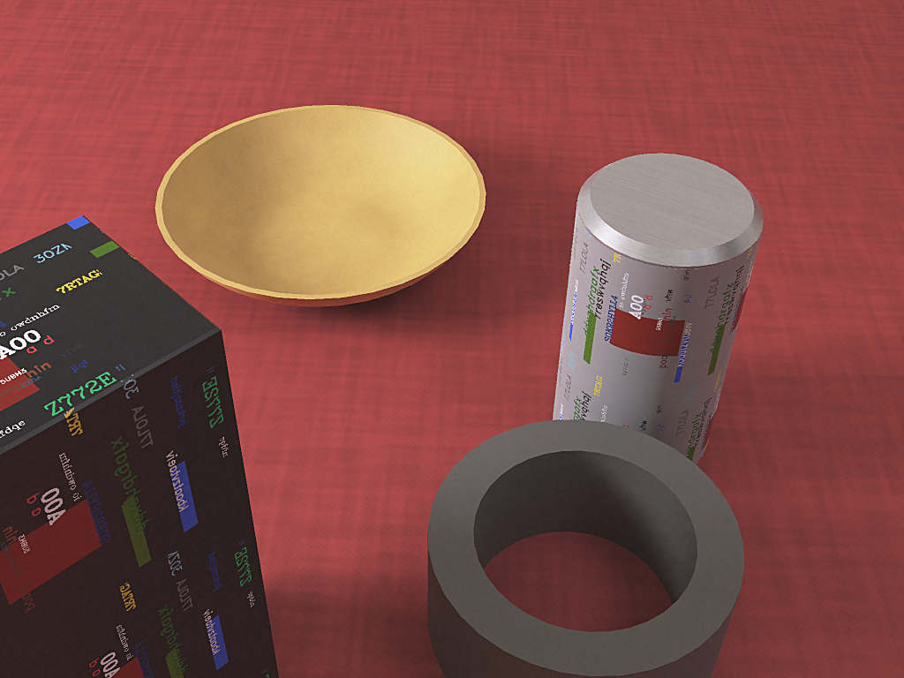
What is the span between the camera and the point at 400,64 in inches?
27.91

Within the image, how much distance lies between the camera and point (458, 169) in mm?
579

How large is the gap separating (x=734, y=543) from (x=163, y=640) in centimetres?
18.9

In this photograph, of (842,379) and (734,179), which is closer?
(734,179)

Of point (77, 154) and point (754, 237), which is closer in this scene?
point (754, 237)

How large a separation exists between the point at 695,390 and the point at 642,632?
0.10m

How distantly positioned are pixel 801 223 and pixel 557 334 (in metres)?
0.16

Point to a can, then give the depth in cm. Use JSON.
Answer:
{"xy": [655, 296], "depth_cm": 39.0}

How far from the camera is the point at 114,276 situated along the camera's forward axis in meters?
0.29

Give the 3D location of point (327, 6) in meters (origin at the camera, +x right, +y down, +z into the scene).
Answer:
(-0.085, -0.225, 0.764)

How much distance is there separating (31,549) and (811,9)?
0.67 meters

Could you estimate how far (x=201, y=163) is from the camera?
58.1 cm

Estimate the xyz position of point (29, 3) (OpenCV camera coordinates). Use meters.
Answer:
(-0.285, -0.226, 0.761)

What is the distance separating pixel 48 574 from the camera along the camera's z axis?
27.3 cm

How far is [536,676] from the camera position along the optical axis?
1.155 ft

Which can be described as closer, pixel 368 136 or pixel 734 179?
pixel 734 179

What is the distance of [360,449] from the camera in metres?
0.47

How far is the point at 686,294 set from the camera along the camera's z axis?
0.39 metres
